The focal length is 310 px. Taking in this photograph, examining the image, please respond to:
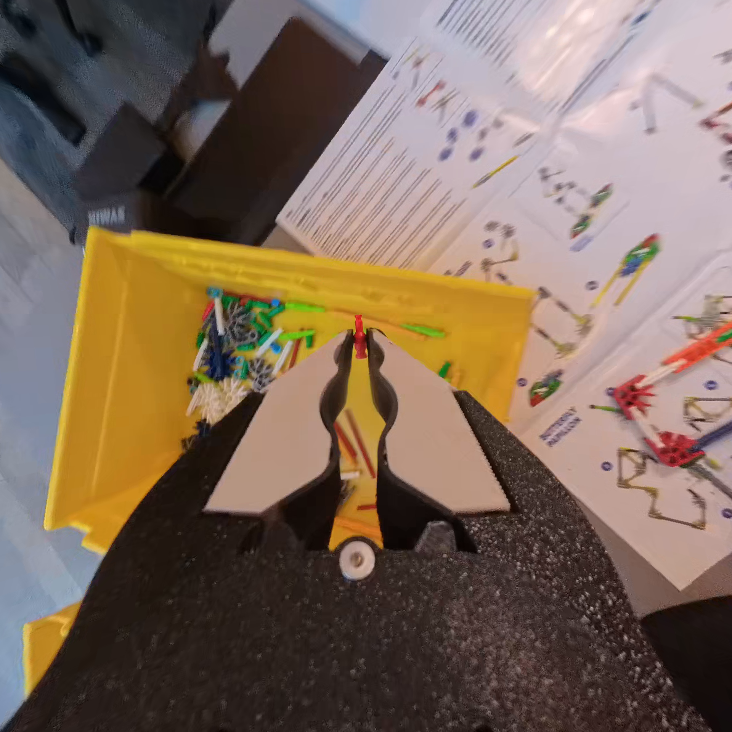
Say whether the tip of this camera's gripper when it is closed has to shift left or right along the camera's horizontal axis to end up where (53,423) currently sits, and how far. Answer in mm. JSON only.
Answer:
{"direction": "left", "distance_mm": 1278}

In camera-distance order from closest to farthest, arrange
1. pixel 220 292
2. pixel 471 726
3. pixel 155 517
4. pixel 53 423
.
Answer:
pixel 471 726 < pixel 155 517 < pixel 220 292 < pixel 53 423

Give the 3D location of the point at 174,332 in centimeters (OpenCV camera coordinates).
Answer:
(-17.2, -3.0, 27.6)

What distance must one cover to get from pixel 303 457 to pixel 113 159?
0.386 metres

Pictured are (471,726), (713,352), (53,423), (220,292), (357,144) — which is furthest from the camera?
(53,423)

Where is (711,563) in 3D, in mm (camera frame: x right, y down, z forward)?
(239, 137, 213)

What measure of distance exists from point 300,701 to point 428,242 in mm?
265

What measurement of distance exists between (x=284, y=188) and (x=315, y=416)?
0.891ft

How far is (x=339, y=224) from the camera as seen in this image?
0.269m

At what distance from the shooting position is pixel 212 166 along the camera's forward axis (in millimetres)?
300

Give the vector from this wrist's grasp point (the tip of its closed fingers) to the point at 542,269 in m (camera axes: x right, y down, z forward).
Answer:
(0.135, -0.059, 0.082)

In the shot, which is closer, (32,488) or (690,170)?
(690,170)

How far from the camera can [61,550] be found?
4.109ft

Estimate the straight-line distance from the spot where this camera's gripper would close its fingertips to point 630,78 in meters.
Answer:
0.276

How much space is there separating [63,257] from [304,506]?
1750 mm

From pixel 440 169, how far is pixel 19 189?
1932 mm

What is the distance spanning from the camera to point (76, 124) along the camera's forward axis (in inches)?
47.46

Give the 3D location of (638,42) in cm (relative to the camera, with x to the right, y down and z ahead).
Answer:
(19.3, -22.9, 21.7)

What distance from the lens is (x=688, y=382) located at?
21.5 cm

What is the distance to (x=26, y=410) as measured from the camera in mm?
1296

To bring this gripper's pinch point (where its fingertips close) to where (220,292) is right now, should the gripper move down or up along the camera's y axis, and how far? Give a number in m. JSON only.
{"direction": "up", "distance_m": 0.056}

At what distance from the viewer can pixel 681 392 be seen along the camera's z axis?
21.6 centimetres

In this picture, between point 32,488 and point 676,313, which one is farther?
point 32,488

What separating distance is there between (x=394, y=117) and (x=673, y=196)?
0.704ft

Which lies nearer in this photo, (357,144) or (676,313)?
(676,313)

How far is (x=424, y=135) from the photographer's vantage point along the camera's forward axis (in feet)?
0.822

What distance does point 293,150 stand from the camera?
28.0 cm
